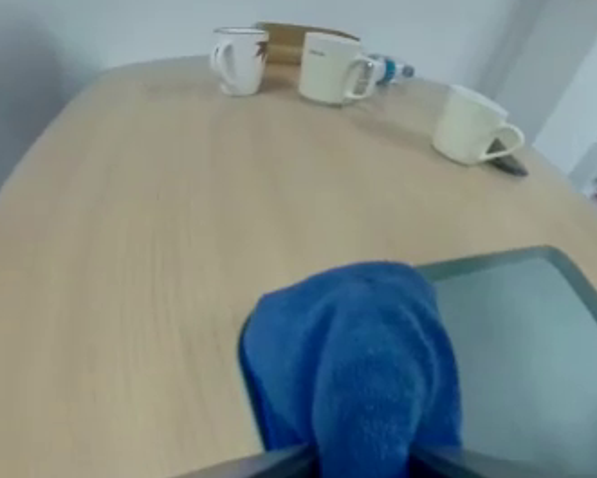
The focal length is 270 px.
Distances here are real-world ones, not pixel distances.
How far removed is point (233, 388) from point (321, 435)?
5.2cm

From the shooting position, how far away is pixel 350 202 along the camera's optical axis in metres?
0.24

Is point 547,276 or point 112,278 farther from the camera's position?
point 547,276

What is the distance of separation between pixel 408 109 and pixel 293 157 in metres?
0.34

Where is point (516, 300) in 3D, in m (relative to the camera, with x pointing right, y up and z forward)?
(0.178, -0.042, 0.174)

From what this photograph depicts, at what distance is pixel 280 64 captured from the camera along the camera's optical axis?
601 millimetres

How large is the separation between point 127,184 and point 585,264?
515 mm

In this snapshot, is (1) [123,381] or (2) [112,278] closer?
(1) [123,381]

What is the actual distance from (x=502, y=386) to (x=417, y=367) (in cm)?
9.0

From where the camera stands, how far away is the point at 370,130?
1.201 feet

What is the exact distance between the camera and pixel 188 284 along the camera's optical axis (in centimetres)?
16.0

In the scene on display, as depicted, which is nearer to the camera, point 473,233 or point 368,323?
point 368,323

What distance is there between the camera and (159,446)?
9.4 cm

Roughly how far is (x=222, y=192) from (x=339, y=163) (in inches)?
4.91

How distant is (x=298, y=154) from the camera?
288mm

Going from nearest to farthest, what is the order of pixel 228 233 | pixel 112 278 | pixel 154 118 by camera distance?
pixel 112 278
pixel 228 233
pixel 154 118

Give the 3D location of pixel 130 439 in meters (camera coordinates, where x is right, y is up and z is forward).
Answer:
(-0.082, -0.084, 0.094)

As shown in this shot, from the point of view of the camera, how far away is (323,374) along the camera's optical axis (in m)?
0.09

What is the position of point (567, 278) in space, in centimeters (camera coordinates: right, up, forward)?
(28.0, -2.4, 20.1)

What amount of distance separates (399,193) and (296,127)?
0.16 meters

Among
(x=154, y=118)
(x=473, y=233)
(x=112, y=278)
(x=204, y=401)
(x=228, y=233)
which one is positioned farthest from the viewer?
(x=154, y=118)

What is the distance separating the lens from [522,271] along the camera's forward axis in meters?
0.20

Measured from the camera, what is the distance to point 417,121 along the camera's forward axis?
1.452ft
